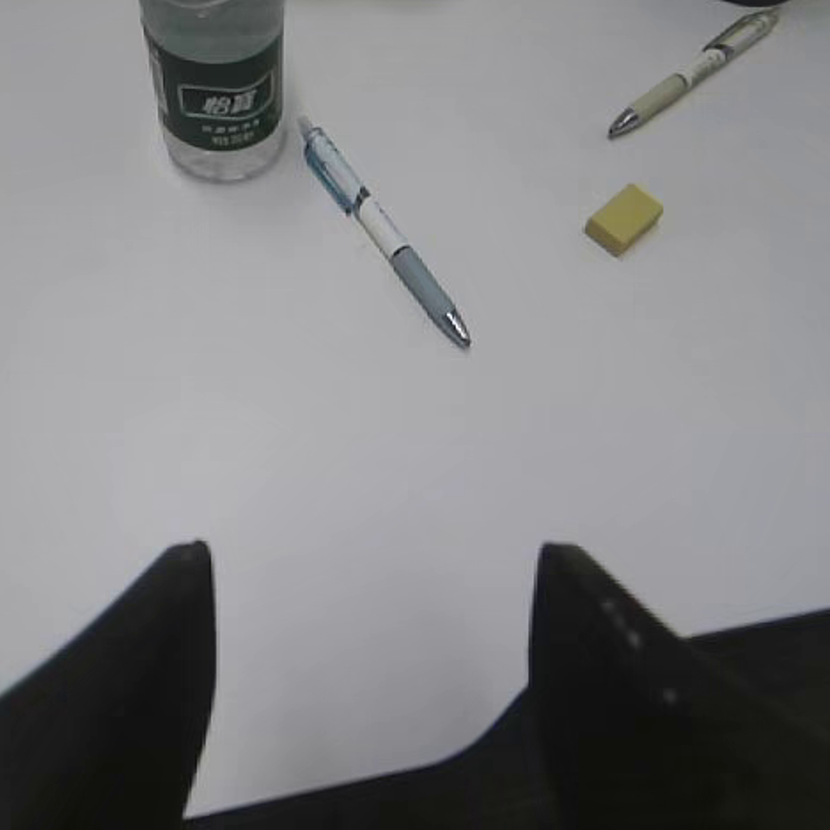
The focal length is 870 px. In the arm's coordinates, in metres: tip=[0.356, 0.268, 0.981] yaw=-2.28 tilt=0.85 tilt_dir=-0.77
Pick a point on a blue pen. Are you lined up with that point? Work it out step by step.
Blue pen: pixel (419, 284)
Going straight down, the gripper lands at: (314, 753)
Gap right in the picture ≈ 0.041 m
Gap up in the picture ≈ 0.195 m
Picture right, in the arm's axes = (cos(yaw), sin(yaw)) = (cos(-2.28), sin(-2.28)) = (-0.651, -0.759)
Picture up, in the arm's axes = (-sin(yaw), cos(yaw)) = (0.759, -0.651)
Move = gap right * picture right + gap up * picture up = 0.041 * (-0.651, -0.759) + 0.195 * (0.759, -0.651) = (0.121, -0.158) m
Goal = tip + move = (0.356, 0.268) + (0.121, -0.158) = (0.477, 0.110) m
Length of the move = sqrt(0.121^2 + (-0.158)^2) = 0.199 m
Lined up (within 0.02 m)? 0.199 >= 0.02, so no
